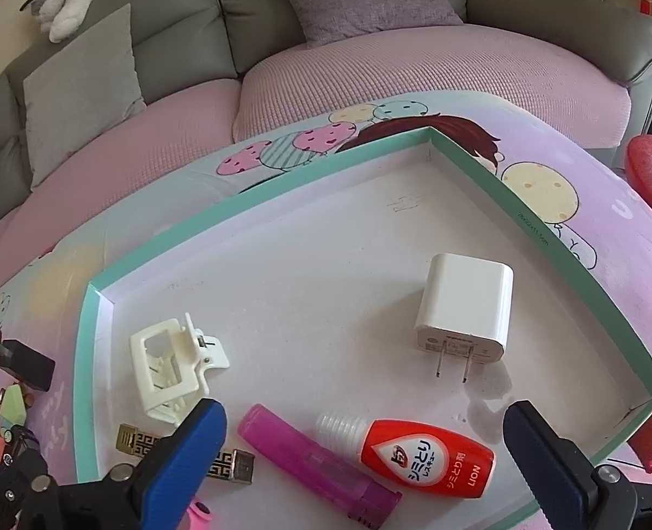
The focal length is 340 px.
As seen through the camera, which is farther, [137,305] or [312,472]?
[137,305]

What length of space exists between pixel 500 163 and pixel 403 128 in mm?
102

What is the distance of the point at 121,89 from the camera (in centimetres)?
64.1

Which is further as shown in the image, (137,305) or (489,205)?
(137,305)

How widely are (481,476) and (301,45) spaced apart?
2.978 feet

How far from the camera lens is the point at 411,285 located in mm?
179

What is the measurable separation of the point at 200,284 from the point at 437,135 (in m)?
0.20

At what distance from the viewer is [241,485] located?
131mm

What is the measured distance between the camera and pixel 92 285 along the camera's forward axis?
0.22m

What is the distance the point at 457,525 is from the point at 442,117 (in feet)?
1.07

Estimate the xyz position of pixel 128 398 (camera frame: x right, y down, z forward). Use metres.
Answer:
(-0.131, 0.081, 0.177)

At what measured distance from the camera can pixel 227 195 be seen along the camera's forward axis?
0.939 ft

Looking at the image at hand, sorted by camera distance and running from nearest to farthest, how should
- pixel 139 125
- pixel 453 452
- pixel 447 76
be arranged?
1. pixel 453 452
2. pixel 447 76
3. pixel 139 125

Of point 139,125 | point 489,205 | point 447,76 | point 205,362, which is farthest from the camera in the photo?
point 139,125

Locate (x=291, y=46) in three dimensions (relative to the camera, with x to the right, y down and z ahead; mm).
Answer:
(-107, -585, 756)

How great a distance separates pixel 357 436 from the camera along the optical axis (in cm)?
12.0

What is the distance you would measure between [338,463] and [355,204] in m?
0.17

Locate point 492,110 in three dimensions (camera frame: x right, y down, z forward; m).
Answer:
(0.169, -0.170, 0.296)

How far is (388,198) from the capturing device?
0.23m

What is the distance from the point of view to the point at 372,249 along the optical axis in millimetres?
202

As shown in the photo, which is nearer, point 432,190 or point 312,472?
point 312,472

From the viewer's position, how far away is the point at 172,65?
71.9 centimetres

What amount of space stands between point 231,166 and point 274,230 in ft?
0.43
